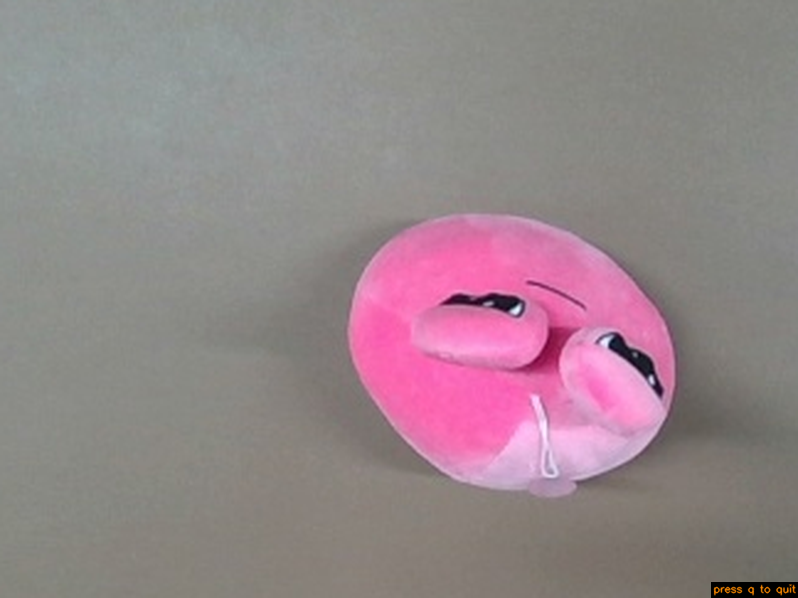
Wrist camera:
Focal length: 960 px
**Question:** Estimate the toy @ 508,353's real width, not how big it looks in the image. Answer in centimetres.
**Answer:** Approx. 17.7 cm

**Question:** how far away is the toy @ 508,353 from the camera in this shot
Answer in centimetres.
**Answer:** Approx. 42.8 cm

